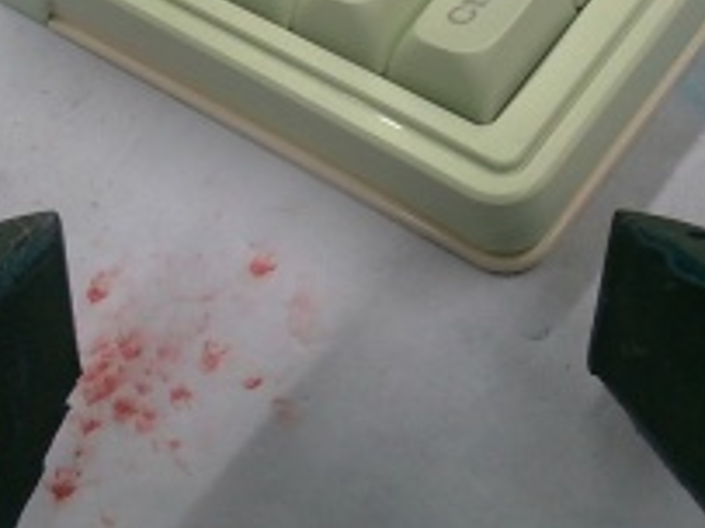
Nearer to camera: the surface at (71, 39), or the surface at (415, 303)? the surface at (415, 303)
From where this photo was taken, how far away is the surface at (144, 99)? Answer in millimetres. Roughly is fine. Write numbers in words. one hundred fifty-seven millimetres
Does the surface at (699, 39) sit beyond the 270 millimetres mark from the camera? no
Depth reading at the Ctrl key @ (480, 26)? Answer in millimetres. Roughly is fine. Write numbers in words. one hundred six millimetres
